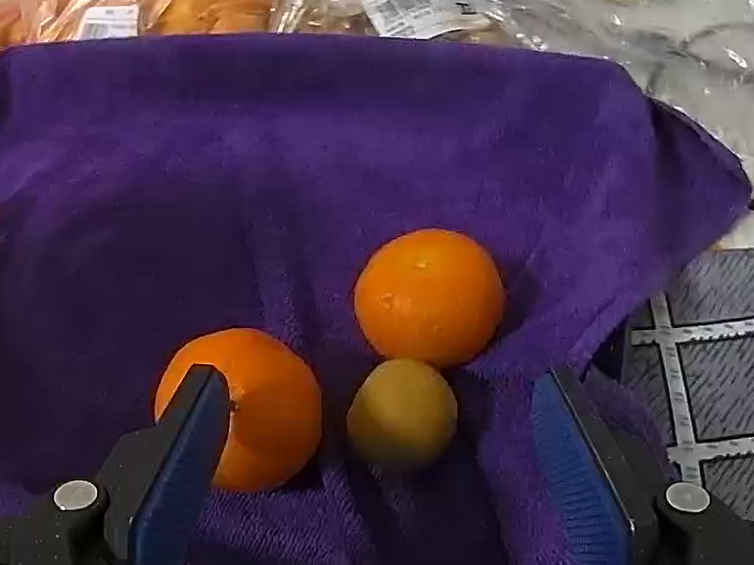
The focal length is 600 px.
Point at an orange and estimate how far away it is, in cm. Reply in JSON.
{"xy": [273, 424], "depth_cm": 12.9}
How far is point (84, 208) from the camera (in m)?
0.23
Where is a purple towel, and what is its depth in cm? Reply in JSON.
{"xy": [175, 190], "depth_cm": 23.3}
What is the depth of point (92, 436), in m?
0.16
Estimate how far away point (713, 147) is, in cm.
19.2
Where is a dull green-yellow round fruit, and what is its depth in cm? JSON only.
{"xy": [404, 406], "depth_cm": 13.9}
